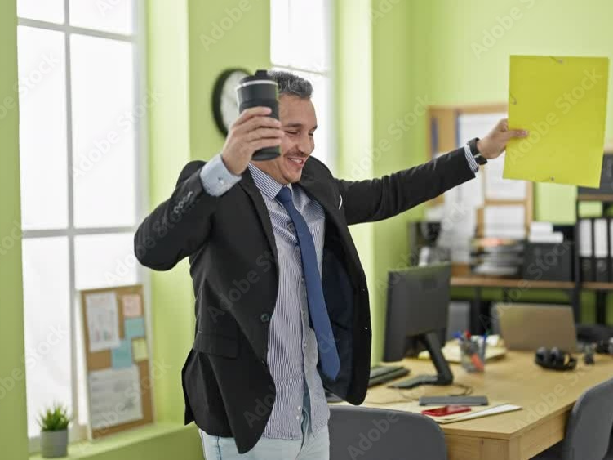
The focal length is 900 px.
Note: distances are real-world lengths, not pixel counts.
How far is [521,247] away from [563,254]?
0.26m

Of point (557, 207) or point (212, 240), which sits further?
point (557, 207)

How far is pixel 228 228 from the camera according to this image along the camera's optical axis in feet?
6.16

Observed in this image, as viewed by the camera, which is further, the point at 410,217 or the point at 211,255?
the point at 410,217

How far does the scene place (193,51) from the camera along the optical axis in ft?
13.0

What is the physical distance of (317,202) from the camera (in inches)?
84.1

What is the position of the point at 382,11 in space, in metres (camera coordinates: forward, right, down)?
(5.41, 0.46, -1.31)

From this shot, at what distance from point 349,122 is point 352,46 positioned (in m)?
0.45

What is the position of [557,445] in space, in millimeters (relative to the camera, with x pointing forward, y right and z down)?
(3376, 942, 810)

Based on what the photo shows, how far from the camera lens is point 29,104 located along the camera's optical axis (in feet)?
11.6

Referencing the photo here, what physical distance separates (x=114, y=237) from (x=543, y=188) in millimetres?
2673

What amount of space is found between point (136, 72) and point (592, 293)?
291 centimetres

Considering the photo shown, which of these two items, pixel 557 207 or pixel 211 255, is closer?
pixel 211 255

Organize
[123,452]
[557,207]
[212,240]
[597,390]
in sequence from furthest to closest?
[557,207] > [123,452] > [597,390] > [212,240]

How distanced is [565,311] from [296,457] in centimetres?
232

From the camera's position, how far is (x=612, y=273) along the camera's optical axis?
4848 mm

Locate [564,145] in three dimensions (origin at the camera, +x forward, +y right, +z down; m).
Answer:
(2.58, 0.74, -0.24)

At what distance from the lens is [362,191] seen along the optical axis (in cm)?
242

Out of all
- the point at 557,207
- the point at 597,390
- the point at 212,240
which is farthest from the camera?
the point at 557,207

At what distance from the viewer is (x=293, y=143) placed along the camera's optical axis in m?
1.99

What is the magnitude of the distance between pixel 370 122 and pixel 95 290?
2188mm

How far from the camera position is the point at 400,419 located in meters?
2.79

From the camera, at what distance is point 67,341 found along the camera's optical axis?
12.1ft
